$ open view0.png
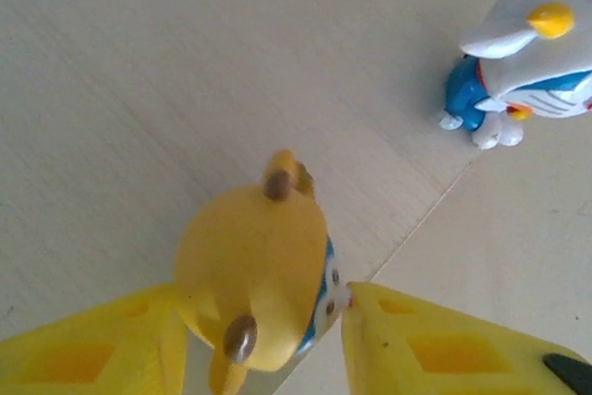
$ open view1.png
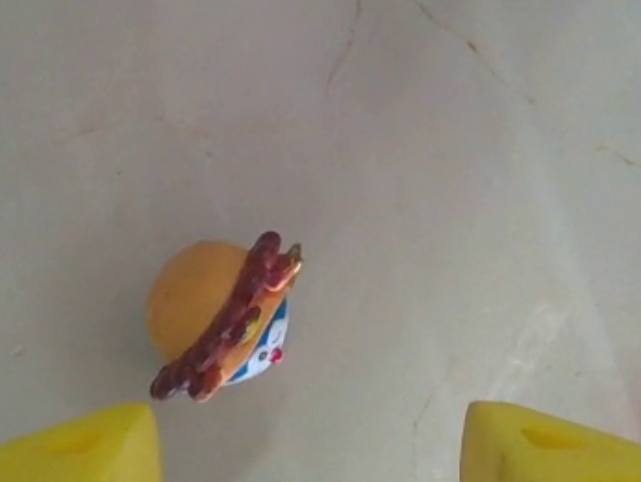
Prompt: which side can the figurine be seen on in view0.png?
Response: Right

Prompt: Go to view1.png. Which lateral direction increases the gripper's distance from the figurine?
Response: Right

